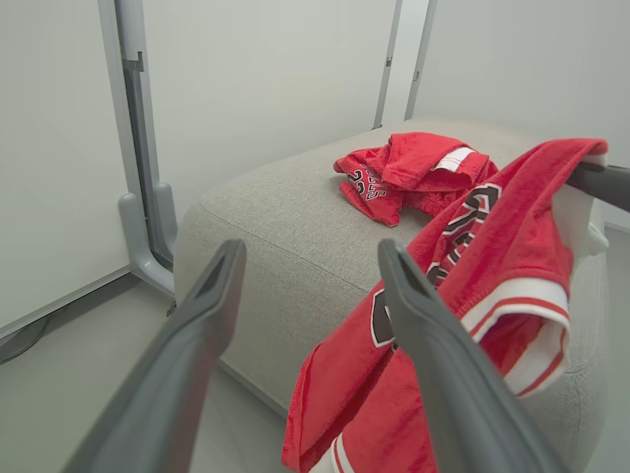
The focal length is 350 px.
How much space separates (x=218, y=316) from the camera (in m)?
0.080

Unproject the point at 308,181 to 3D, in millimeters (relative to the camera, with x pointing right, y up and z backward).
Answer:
(-9, 84, -528)

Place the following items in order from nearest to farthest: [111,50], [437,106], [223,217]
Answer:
[223,217], [111,50], [437,106]

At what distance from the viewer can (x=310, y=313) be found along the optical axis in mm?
385

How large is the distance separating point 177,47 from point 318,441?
703mm

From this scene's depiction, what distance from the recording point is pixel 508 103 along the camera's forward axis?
1113 millimetres

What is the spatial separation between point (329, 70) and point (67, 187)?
80.1 centimetres

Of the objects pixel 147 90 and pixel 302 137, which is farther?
pixel 302 137

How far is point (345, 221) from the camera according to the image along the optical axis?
0.435 m

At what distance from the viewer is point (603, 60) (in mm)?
928

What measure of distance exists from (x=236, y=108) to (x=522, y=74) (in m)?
0.894

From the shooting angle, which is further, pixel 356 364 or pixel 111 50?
pixel 111 50

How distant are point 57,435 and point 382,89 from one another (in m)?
1.375

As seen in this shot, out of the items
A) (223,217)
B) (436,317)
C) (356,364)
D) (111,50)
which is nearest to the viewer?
(436,317)

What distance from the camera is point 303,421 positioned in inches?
12.18

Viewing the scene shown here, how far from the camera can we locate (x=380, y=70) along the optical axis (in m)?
1.318

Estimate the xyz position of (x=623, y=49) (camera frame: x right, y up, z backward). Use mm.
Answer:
(854, 518, -894)

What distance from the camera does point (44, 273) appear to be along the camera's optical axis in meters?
0.630

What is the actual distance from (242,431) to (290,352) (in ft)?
0.792

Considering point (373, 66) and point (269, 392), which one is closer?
point (269, 392)

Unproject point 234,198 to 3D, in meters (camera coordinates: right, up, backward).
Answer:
(-0.114, 0.054, -0.499)

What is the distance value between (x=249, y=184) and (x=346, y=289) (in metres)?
0.246

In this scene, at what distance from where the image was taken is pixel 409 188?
400 millimetres
